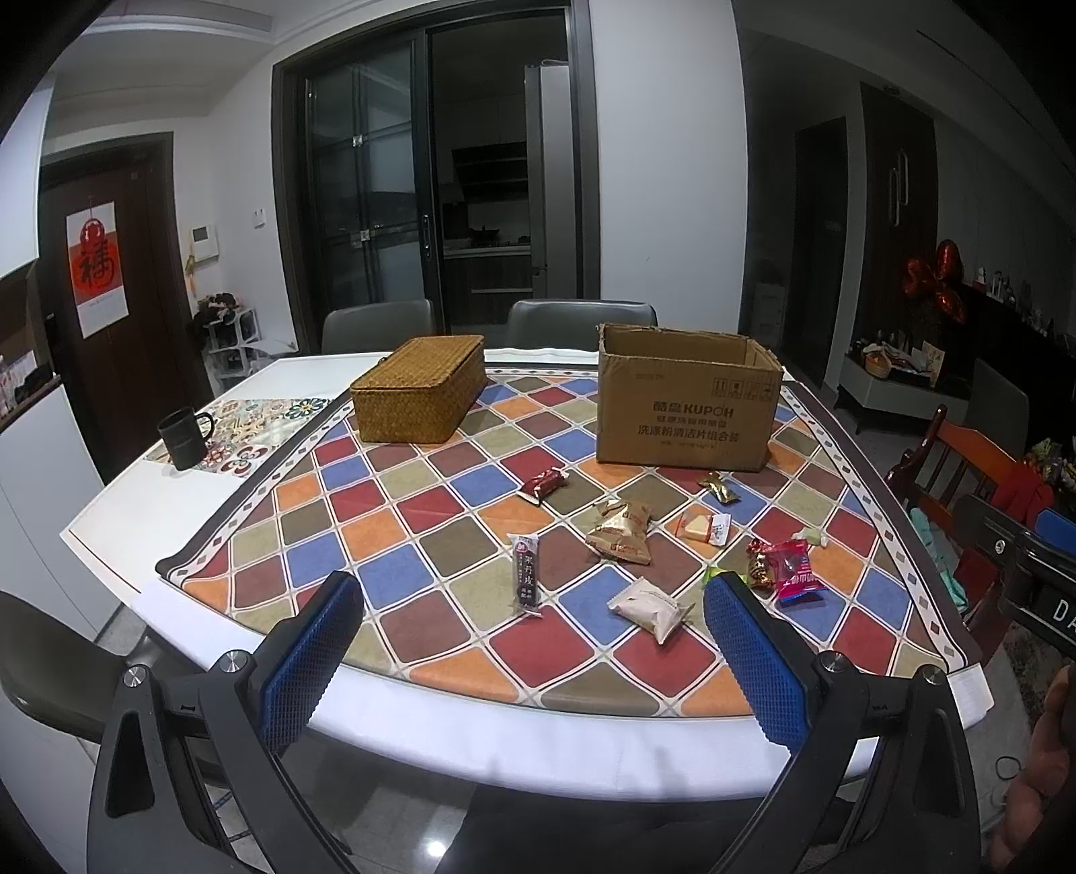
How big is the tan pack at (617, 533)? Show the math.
Actual size ~ 5.2 cm
Edges: (617, 509), (619, 562)
Size in the image = sqrt((619 - 617)**2 + (562 - 509)**2) = 53 px
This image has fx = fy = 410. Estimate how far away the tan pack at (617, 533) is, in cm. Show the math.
Distance from the camera = focal length * actual size / size in the image = 410 * 5.2 / 53 = 40.2 cm
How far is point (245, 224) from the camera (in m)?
1.57
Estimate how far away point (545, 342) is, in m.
0.99
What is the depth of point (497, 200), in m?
3.37
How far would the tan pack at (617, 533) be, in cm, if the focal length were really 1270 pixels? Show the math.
Distance from the camera = focal length * actual size / size in the image = 1270 * 5.2 / 53 = 124.6 cm
